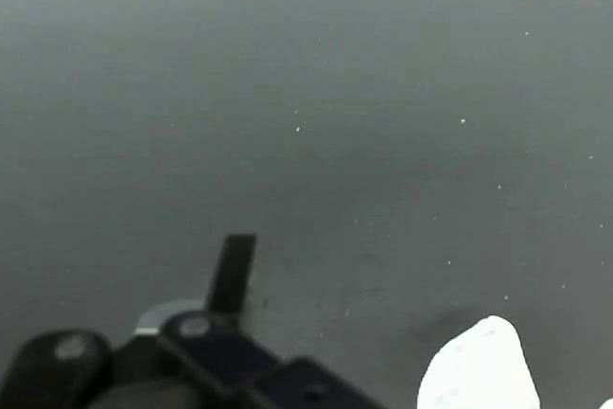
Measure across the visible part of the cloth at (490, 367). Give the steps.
Real size ≈ 6.6 cm
Edges: (428, 368), (528, 367)
Size in pixels = √((528 − 428)² + (368 − 367)²) = 100 px
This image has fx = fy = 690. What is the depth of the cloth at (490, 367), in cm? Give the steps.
Depth = focal length × real size / size in pixels = 690 × 6.6 / 100 = 45.5 cm
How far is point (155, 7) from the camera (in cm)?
48.4
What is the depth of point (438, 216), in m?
0.533
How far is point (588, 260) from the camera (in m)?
0.545
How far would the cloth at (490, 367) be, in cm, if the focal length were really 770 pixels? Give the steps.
Depth = focal length × real size / size in pixels = 770 × 6.6 / 100 = 50.8 cm
